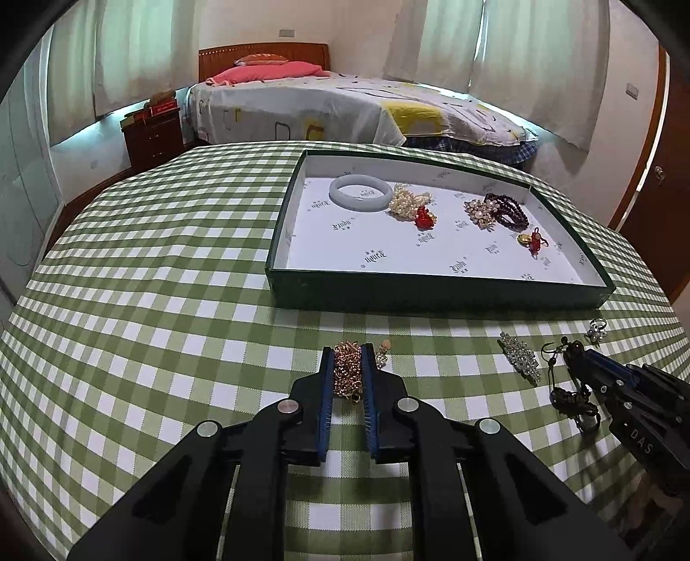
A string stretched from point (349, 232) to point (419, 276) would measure 9.9cm.
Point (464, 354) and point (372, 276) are 8.0cm apart.
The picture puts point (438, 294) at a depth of 16.0cm.
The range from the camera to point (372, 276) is 14.7cm.
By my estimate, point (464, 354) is 15.6cm from the camera.
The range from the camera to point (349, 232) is 22.8cm.
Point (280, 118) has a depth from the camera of 71.7cm.
